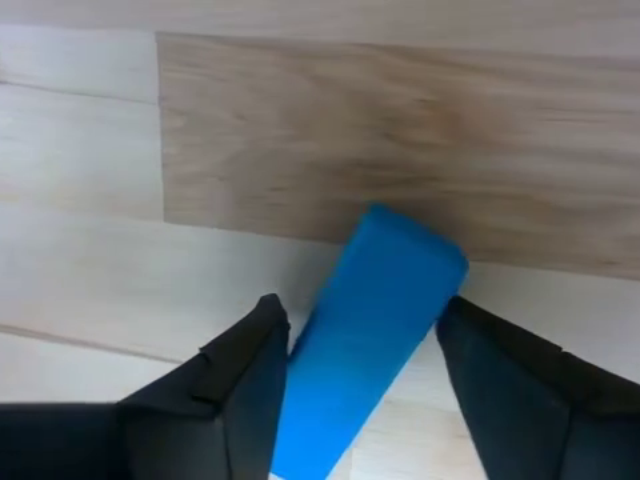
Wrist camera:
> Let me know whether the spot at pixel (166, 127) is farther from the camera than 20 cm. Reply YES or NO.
NO
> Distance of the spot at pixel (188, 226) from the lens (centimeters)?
approximately 10.5 cm
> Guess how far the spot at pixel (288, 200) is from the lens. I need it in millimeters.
approximately 98 mm
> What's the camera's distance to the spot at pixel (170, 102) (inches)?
approximately 3.8 in
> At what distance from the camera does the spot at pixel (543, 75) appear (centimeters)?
approximately 8.1 cm
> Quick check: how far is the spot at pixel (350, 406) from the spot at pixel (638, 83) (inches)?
approximately 3.4 in
